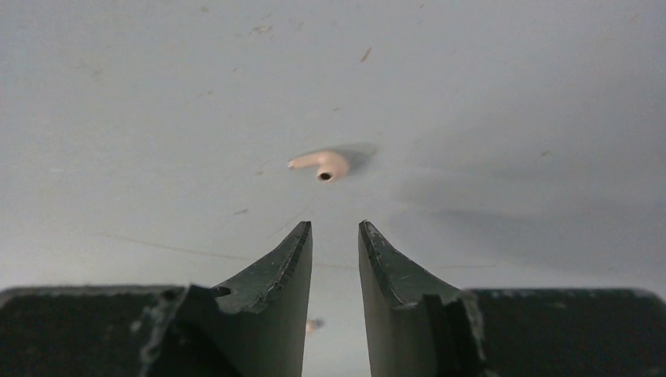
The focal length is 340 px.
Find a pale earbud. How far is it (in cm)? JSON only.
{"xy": [334, 165], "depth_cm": 18.6}
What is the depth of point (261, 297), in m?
0.070
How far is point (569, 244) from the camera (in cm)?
19.1
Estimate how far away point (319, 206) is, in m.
0.193
